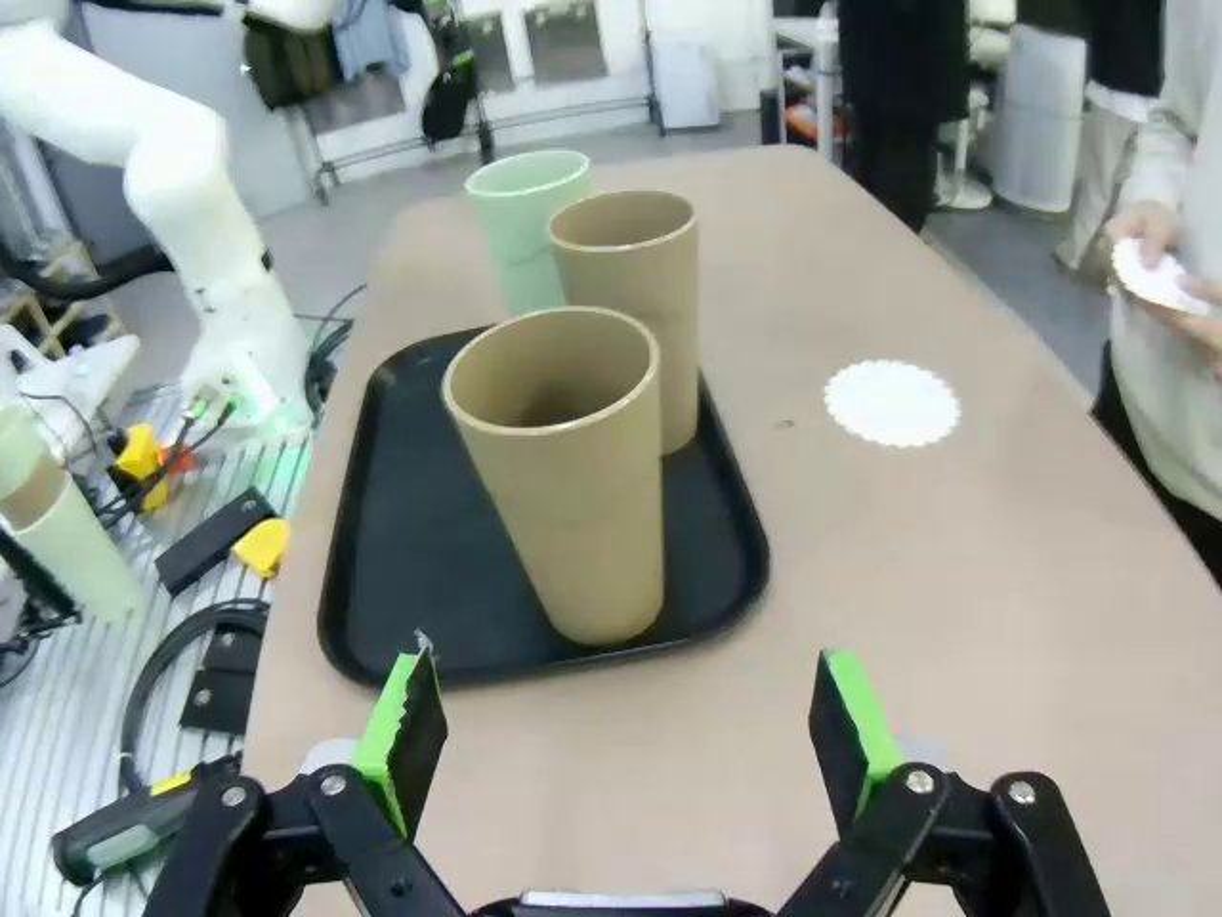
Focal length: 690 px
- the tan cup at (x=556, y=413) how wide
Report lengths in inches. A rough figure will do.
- Measured across, the tan cup at (x=556, y=413) comes to 3 inches.
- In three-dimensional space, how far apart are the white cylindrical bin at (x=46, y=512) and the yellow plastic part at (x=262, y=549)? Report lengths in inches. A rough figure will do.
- From the white cylindrical bin at (x=46, y=512) to the yellow plastic part at (x=262, y=549) it is 9 inches.
